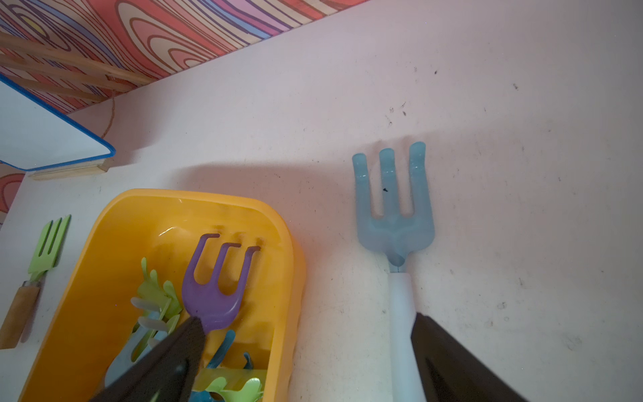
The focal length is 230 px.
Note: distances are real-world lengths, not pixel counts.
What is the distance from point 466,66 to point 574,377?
26.0 centimetres

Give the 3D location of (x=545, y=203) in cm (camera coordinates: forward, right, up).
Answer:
(18.2, 18.9, -0.2)

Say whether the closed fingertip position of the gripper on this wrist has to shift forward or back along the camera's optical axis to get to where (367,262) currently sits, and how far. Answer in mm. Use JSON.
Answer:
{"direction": "forward", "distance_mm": 115}

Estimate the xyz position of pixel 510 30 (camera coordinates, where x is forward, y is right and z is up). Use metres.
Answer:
(0.240, 0.212, 0.168)

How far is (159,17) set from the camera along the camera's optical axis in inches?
14.40

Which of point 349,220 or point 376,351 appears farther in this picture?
point 349,220

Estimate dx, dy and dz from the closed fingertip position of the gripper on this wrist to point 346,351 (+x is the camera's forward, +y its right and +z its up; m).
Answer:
(0.097, 0.029, -0.070)

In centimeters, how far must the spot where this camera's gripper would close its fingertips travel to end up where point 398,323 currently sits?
11.7

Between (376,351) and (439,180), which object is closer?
(376,351)

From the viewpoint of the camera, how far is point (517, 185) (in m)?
0.19

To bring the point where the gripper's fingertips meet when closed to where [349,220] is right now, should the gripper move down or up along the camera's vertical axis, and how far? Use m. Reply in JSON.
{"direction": "up", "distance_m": 0.031}

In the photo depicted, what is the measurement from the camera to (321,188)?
250 mm

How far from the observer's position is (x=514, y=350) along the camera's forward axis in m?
0.16

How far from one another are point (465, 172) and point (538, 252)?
7.8 cm

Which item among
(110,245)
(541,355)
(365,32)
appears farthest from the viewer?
(365,32)

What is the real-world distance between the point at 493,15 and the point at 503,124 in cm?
13.6

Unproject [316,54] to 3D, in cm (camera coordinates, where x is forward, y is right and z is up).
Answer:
(32.3, 0.7, 19.6)

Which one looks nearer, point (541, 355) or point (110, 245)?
point (541, 355)

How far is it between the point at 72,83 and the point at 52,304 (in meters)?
0.39

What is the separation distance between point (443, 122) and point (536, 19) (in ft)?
0.47

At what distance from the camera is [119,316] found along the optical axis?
0.876 ft

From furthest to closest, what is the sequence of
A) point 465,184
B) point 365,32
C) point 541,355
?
point 365,32
point 465,184
point 541,355

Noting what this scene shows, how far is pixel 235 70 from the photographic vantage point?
37.0 cm

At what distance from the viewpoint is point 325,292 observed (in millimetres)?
213

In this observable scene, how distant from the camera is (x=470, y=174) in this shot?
0.678 ft

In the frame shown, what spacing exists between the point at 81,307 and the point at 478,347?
37.6 centimetres

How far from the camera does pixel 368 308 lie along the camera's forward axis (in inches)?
7.78
